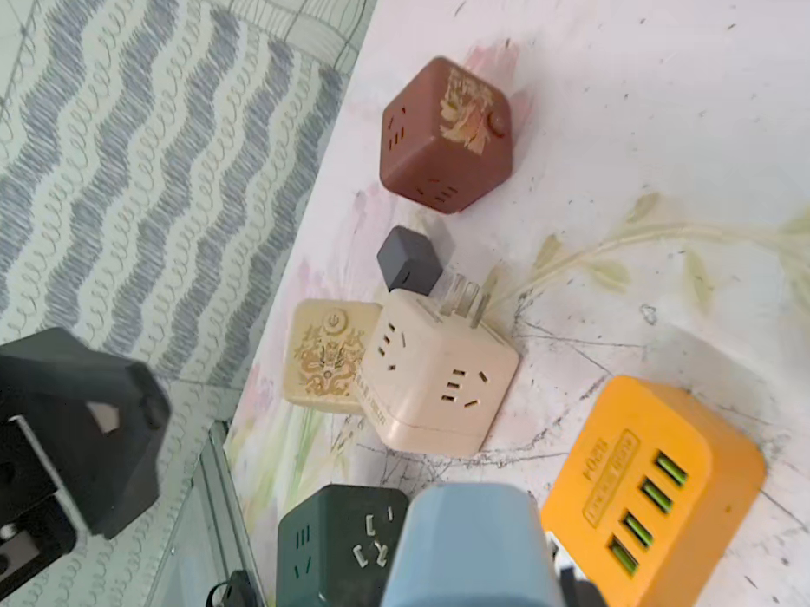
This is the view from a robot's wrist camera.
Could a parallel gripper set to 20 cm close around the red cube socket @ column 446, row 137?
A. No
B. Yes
B. Yes
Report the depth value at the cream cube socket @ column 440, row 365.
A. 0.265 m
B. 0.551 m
A. 0.265 m
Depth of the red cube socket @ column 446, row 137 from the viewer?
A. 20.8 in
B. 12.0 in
B. 12.0 in
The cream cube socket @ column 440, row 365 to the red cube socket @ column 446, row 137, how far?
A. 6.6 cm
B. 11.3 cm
B. 11.3 cm
